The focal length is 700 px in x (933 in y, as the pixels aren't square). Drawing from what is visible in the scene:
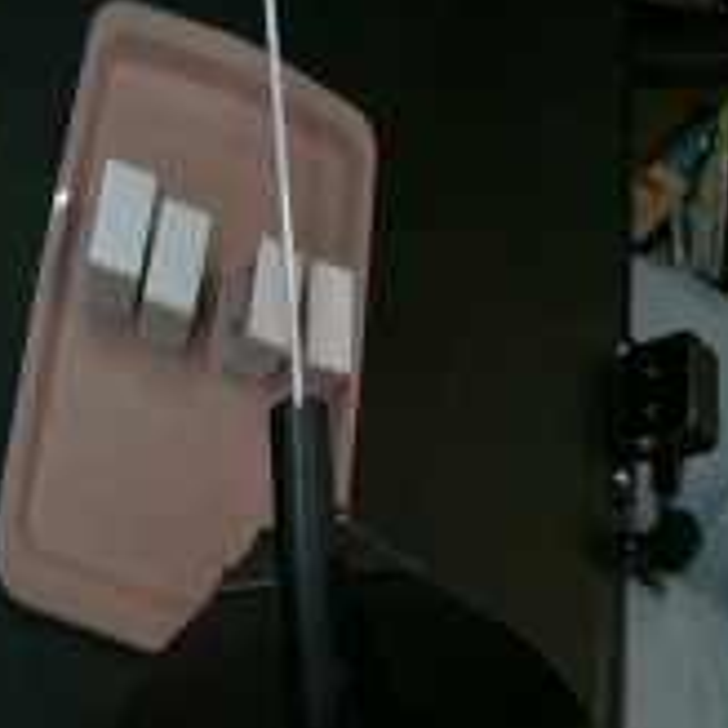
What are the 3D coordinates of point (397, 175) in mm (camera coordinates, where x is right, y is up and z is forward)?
(15, 68, 350)

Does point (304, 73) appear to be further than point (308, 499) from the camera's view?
Yes

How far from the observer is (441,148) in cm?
36.4

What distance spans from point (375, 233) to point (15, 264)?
0.16 m

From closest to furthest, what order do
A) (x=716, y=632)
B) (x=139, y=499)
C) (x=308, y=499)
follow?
(x=308, y=499), (x=139, y=499), (x=716, y=632)

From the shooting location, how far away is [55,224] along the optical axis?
0.908 ft

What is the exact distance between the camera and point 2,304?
0.27 m

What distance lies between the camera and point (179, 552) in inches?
10.65

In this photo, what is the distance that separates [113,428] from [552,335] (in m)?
0.22

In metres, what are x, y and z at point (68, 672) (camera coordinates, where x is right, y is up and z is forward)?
(-0.111, -0.087, 0.246)

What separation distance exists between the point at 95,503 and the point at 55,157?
0.11 m

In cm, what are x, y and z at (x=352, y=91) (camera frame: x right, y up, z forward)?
(-0.6, 10.0, 35.2)

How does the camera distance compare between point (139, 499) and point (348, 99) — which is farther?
point (348, 99)

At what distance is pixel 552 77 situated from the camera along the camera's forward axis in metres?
0.40

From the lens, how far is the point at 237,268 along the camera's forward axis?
306 mm

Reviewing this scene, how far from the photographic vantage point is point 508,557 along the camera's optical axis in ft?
1.08

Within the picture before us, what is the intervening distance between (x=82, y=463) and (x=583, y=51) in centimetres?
32.1

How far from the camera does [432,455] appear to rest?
0.33 metres

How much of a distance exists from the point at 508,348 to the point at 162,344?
6.65 inches

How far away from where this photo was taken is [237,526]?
0.923ft

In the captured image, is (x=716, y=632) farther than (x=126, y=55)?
Yes

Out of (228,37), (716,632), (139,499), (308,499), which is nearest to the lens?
(308,499)

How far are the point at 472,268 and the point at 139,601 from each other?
19.9 centimetres
